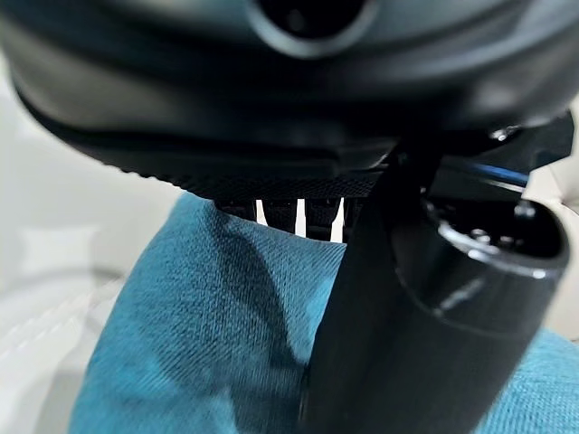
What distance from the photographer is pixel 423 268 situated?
0.197ft

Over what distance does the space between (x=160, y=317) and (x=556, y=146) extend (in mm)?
121

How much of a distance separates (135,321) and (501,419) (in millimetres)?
123

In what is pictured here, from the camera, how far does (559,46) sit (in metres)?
0.04

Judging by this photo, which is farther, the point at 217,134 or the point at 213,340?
the point at 213,340

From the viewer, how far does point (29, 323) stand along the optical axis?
125mm

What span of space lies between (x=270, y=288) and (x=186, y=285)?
0.03 metres

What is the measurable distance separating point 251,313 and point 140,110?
0.07 m

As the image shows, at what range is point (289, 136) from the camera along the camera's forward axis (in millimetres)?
60

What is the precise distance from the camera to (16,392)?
0.12 metres

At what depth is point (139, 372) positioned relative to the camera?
0.288ft

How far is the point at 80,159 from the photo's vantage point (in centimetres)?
15.1

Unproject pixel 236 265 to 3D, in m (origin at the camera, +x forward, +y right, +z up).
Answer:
(0.103, -0.025, -0.014)

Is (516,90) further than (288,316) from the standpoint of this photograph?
No

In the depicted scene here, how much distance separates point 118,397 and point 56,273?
0.08 metres

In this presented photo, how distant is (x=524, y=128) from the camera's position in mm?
60

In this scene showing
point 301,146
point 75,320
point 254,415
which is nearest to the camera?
point 301,146

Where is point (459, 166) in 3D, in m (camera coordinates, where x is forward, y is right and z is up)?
(0.061, 0.034, 0.013)

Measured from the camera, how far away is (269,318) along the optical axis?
0.323ft

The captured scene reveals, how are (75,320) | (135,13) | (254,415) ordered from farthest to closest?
(75,320) → (254,415) → (135,13)

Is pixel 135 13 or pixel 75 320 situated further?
pixel 75 320

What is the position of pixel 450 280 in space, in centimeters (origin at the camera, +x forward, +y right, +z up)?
(5.8, 3.1, -1.1)

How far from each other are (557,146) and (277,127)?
6.5 cm
